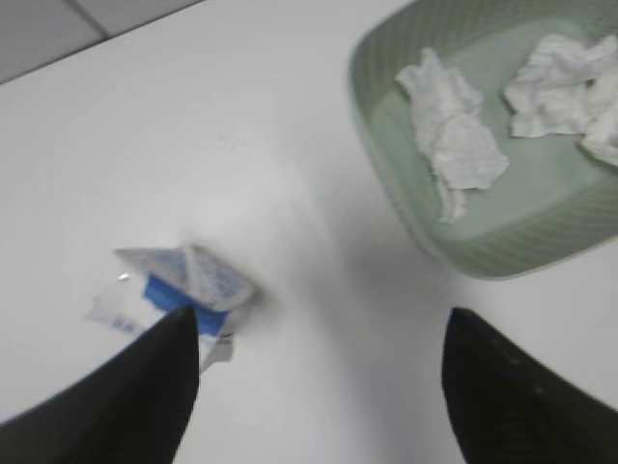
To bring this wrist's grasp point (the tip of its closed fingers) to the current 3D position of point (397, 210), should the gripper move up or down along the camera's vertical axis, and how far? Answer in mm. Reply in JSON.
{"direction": "up", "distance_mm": 36}

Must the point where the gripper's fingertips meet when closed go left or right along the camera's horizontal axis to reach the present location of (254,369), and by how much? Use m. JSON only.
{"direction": "left", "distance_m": 0.038}

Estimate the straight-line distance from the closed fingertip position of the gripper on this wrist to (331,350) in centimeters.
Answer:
20.1

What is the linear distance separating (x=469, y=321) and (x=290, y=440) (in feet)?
0.774

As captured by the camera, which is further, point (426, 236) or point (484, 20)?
point (484, 20)

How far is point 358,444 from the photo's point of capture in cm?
30.7

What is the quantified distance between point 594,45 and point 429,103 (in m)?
0.122

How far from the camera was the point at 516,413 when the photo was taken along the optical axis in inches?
3.22

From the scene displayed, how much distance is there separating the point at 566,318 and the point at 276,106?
242mm

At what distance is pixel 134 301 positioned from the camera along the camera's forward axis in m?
0.311

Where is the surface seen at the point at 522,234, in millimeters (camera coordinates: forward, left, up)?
(308, -138, -12)

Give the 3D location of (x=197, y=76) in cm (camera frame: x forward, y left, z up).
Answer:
(33.0, 7.7, 9.6)

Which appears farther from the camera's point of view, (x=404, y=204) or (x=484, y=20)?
(x=484, y=20)

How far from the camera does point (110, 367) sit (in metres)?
0.089

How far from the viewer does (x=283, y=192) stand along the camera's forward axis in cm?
32.3

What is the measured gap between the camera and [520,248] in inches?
11.58

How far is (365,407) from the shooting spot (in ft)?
1.014

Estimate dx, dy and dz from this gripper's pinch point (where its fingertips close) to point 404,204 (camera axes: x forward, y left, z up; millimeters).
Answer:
(187, -59, 39)

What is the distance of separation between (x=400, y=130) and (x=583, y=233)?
4.95 inches

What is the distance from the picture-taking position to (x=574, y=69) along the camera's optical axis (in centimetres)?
31.2

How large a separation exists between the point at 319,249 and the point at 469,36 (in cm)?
18.3

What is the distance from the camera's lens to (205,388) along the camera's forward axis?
0.307 m

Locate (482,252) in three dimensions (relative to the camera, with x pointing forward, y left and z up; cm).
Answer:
(30.6, -11.1, -2.3)

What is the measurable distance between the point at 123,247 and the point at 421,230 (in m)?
0.196
